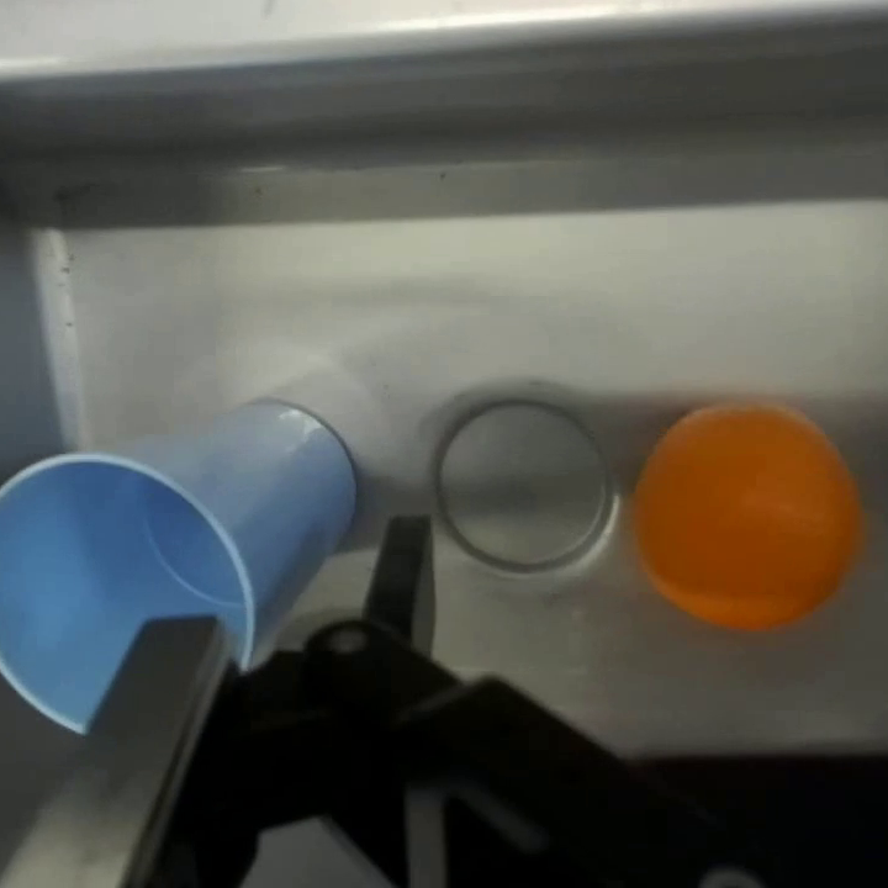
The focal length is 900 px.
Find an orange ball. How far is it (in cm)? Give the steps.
Position in the image: (748, 514)
Edges: (748, 405), (748, 630)
Apparent size = 630 - 405 = 225 px
True size ≈ 3.9 cm
Distance = focal length * true size / apparent size = 900 * 3.9 / 225 = 15.6 cm
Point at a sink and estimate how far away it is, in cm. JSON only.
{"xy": [529, 279], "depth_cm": 18.4}
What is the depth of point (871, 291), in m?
0.173
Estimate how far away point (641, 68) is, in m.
0.129
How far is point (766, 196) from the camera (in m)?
0.173
